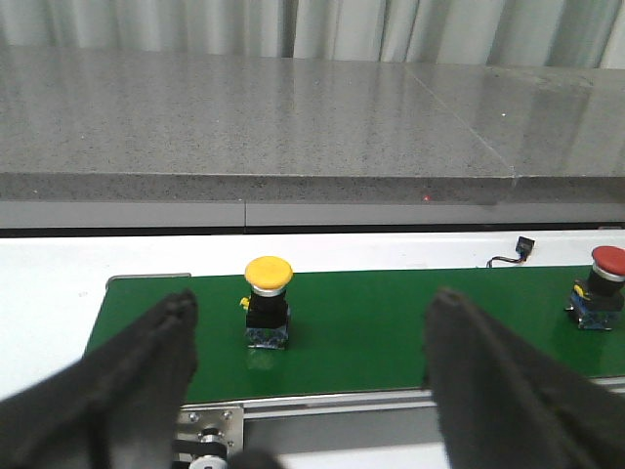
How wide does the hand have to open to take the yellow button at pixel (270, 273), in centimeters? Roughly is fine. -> 4cm.
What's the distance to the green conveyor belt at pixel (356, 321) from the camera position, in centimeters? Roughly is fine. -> 44cm.
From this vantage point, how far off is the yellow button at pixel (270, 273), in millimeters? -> 384mm.
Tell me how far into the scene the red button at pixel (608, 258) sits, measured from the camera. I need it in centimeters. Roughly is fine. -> 44cm.
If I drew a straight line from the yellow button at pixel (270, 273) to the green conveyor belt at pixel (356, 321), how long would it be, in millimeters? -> 105mm.
